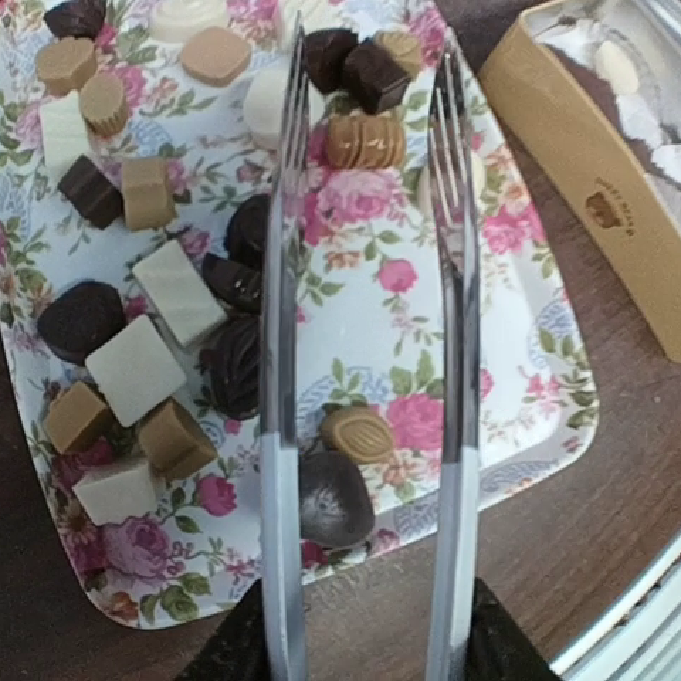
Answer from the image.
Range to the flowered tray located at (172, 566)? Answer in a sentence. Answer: It's 15.4 centimetres away.
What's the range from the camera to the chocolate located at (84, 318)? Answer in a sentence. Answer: That's 14.2 centimetres.
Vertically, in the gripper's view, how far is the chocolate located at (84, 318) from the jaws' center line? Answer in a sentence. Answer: Moving 3.9 centimetres up aligns it.
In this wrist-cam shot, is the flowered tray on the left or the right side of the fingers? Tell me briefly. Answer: Left, I think.
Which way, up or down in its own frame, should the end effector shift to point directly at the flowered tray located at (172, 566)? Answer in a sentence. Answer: Move the gripper down.
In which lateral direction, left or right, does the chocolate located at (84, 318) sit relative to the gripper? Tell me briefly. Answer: Left!
